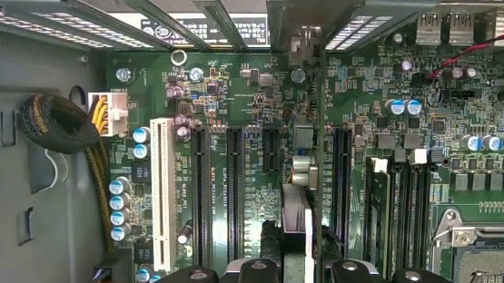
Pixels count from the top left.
If you had to point to where the white connector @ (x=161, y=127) isn't, would you point right or left of centre?
A) left
B) right
Answer:
B) right
Would the white connector appear on the right or left if this photo were shown mirrored?
A) right
B) left
Answer:
A) right
